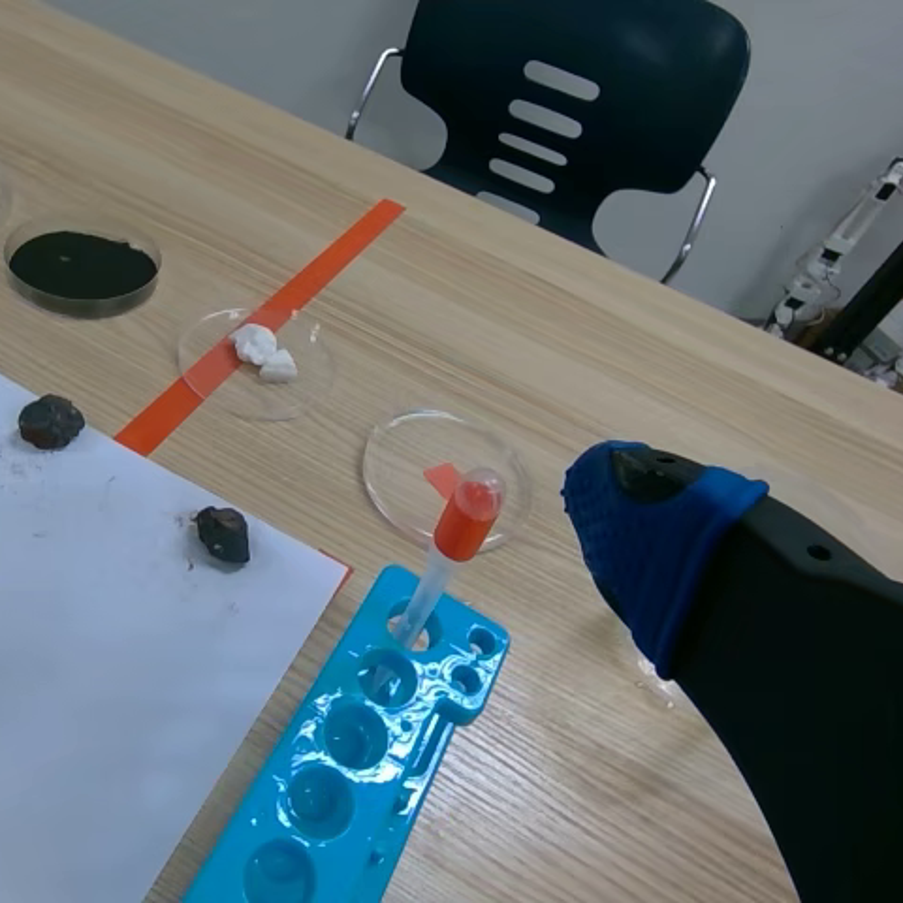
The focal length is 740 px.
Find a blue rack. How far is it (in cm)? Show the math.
Position in the image: (350, 774)
Endpoints: (286, 730), (419, 811)
Size in the image = √((419 − 286)² + (811 − 730)²) = 156 px
Actual size ≈ 4.4 cm
Distance = focal length × actual size / size in the image = 740 × 4.4 / 156 = 20.9 cm
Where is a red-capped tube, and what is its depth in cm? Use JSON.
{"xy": [456, 537], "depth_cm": 19.1}
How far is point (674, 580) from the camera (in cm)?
9.3
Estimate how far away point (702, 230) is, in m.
1.584
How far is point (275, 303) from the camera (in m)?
0.447
